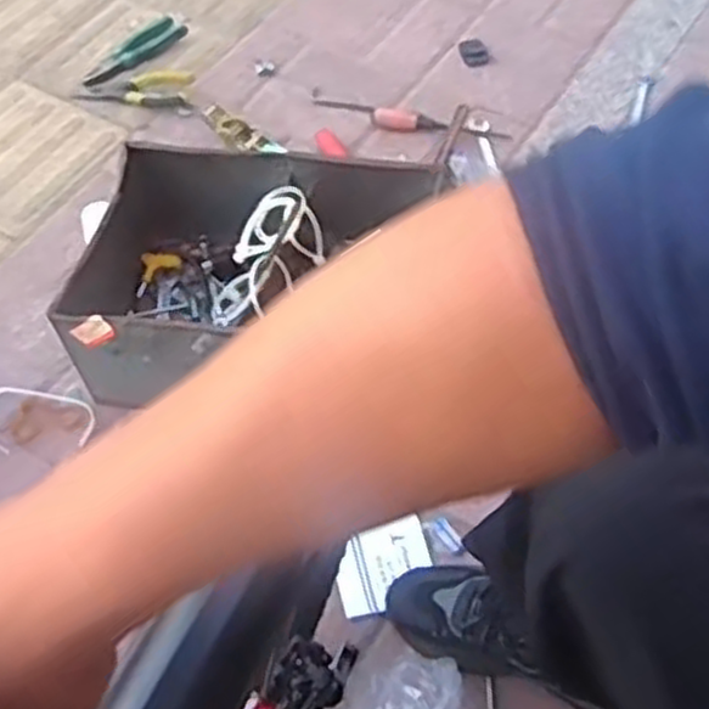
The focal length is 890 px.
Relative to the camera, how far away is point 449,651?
852 millimetres

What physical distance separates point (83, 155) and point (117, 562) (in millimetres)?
1143

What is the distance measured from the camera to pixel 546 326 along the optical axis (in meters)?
0.227

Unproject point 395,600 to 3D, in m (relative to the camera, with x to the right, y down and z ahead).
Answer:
(0.043, 0.252, 0.896)

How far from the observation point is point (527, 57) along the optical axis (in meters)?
1.413

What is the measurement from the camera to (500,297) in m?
0.229

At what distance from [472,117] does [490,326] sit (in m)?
1.152

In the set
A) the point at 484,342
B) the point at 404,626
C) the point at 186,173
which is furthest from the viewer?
the point at 186,173

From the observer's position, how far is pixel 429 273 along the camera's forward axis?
0.234 metres

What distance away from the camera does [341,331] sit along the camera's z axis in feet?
0.786

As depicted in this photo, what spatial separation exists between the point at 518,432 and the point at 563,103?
1212 mm

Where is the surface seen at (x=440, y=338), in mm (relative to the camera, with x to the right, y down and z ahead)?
(22, -4, 232)

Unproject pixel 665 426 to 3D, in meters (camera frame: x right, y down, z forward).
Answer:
(0.082, 0.019, 0.234)

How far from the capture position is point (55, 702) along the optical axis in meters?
0.255

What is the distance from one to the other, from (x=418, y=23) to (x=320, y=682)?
3.829 feet

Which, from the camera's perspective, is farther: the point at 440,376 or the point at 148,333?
the point at 148,333

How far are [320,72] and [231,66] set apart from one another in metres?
0.141

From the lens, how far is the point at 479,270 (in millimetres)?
230

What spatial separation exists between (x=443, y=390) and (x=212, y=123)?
1148 millimetres

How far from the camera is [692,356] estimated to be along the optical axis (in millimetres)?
217

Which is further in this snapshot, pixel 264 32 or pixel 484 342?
pixel 264 32

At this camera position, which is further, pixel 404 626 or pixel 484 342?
pixel 404 626

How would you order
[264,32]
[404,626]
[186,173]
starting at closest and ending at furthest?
[404,626] → [186,173] → [264,32]
